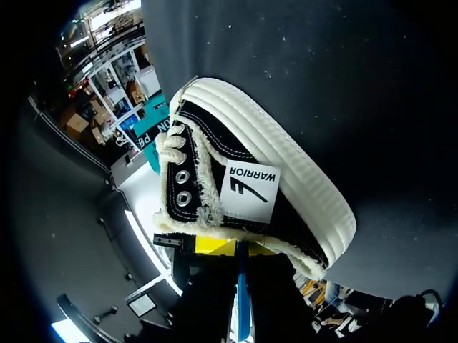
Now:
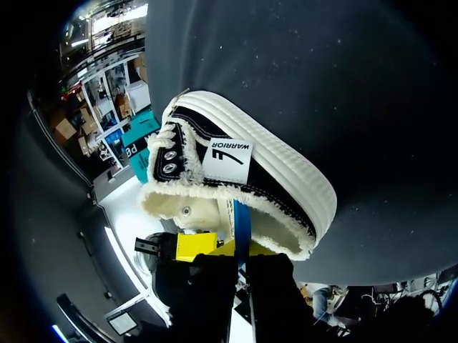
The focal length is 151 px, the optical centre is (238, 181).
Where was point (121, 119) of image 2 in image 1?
[134, 105]
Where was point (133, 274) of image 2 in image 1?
[154, 256]
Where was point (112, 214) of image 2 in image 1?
[132, 196]
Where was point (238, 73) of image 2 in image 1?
[257, 60]
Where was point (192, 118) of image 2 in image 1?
[203, 121]
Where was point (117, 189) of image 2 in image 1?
[134, 173]
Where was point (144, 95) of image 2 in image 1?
[154, 80]
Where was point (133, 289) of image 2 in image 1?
[154, 270]
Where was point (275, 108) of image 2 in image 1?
[310, 110]
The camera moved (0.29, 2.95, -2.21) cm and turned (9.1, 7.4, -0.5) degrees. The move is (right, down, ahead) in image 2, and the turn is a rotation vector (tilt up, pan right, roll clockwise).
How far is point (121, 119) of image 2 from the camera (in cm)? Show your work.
Match in image 1: (134, 105)
Lens distortion: too large to triangulate
Depth ~ 169.9 cm
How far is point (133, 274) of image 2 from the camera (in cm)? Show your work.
Match in image 1: (154, 256)
Lens distortion: too large to triangulate
Depth ~ 189.4 cm
